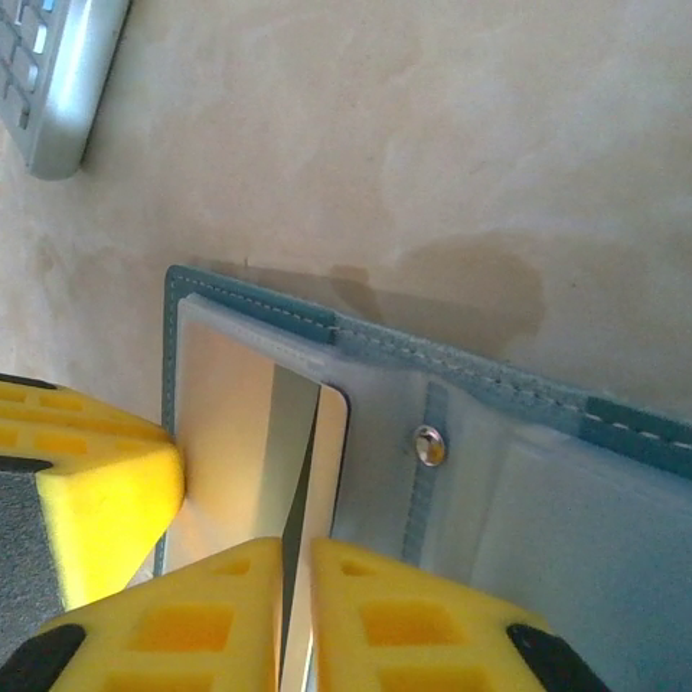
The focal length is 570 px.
If the silver keypad @ <35, 65> tows the gold-tan card @ <332, 462> behind it, which way is the pair heading in the image, right or left?
(A) right (B) left
Answer: B
If you scanned the image starting at its right edge, which would you reach last, the silver keypad @ <35, 65> or the gold-tan card @ <332, 462>?
(A) the gold-tan card (B) the silver keypad
Answer: B
